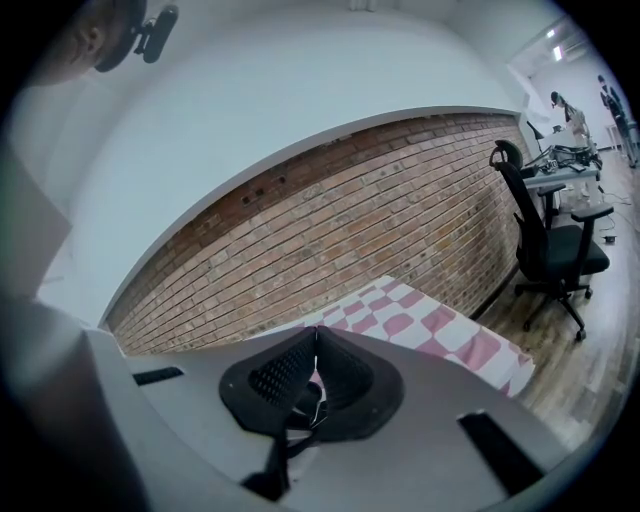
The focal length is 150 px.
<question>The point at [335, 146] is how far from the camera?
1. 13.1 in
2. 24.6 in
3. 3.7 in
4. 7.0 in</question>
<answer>2</answer>
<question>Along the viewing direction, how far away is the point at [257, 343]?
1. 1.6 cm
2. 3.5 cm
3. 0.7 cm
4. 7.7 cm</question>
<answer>4</answer>
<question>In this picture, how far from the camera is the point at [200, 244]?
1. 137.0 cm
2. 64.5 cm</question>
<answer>2</answer>
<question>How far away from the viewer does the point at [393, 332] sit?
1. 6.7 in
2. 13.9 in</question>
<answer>2</answer>
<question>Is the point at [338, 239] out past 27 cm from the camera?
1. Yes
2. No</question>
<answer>1</answer>
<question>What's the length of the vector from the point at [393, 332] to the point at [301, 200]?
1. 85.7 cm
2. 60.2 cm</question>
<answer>2</answer>
